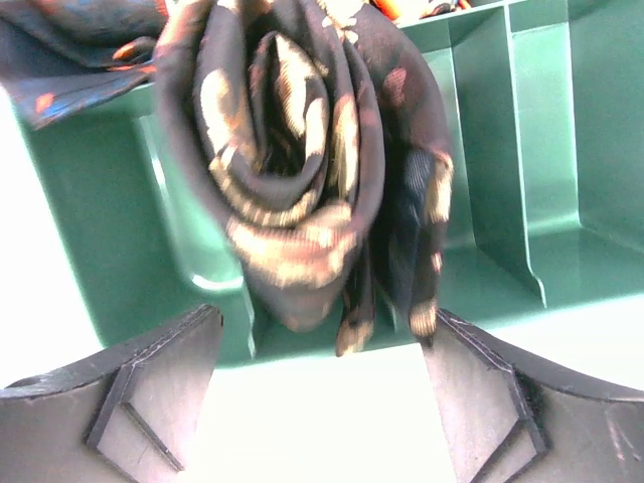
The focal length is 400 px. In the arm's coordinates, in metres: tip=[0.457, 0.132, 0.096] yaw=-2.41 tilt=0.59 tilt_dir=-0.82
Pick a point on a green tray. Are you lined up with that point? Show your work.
Green tray: pixel (543, 150)
Spot straight below the gripper: (312, 290)
Offset right in the picture ≈ 0.125 m
Offset up in the picture ≈ 0.048 m
Picture right, in the arm's axes = (cos(yaw), sin(yaw)) = (cos(-2.41), sin(-2.41)) = (-0.744, -0.668)
Picture up, in the arm's axes = (-sin(yaw), cos(yaw)) = (0.668, -0.744)
Move = offset right · picture right + offset up · picture up = 0.125 · (-0.744, -0.668) + 0.048 · (0.668, -0.744) = (-0.061, -0.119) m
Target = tip + move = (0.457, 0.132) + (-0.061, -0.119) = (0.396, 0.013) m
Length of the move = √((-0.061)² + (-0.119)²) = 0.134 m
Lined up (within 0.02 m)? 0.134 ≥ 0.02, so no
